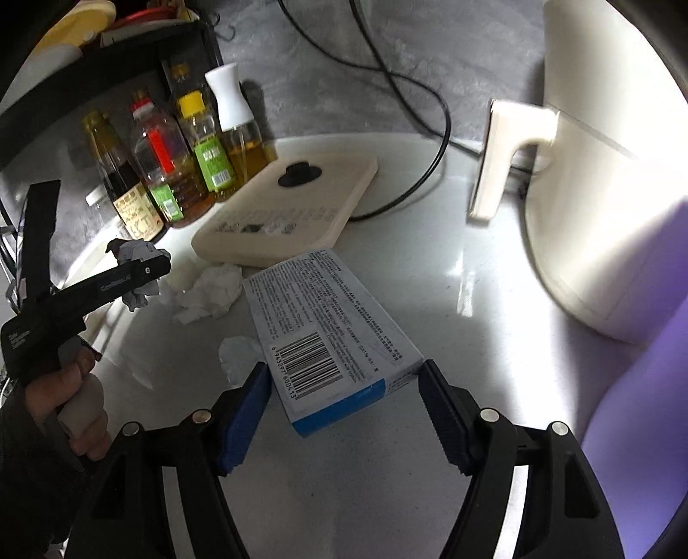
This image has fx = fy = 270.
i need to know: does the flat blue-and-white box located at 327,318 go farther from the camera or closer to the camera when it's moved to the crumpled white tissue?
=> farther
Imagine someone sliding the flat blue-and-white box located at 327,318 over to the crumpled white tissue. Right or left, in the image?
=> left
The wad stays where it is. Does the flat blue-and-white box located at 327,318 need to be moved left or right to reach it?
=> left
